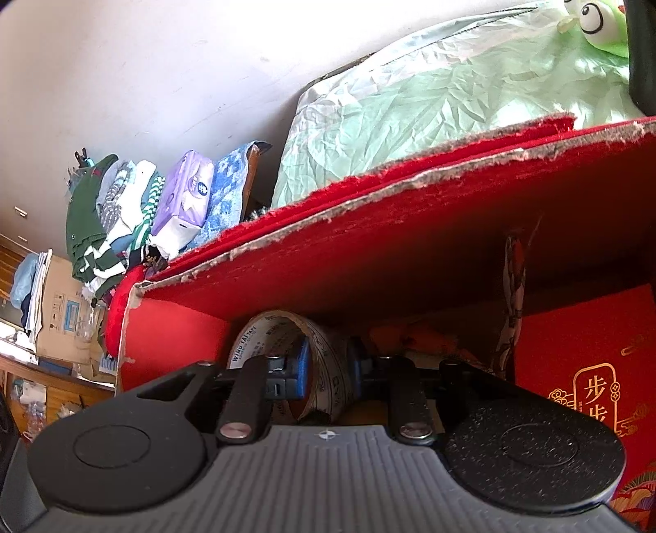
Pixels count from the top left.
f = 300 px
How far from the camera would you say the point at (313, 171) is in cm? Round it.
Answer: 33 cm
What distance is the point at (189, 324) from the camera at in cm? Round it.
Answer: 21 cm
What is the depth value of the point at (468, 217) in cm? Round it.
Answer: 9 cm
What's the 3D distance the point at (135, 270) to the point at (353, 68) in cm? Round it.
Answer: 54 cm
